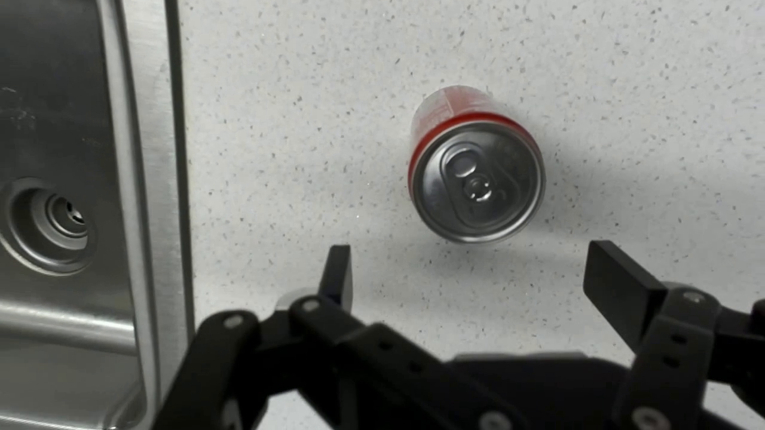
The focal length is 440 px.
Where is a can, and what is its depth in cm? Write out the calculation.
Location: (476, 166)
Opposite edges: (409, 164), (542, 164)
Size in pixels = 542 - 409 = 133 px
Physical size ~ 5.2 cm
Distance from the camera = focal length * physical size / size in pixels = 440 * 5.2 / 133 = 17.2 cm
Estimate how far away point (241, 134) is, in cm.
28.2
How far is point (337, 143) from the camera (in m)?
0.280
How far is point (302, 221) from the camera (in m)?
0.303
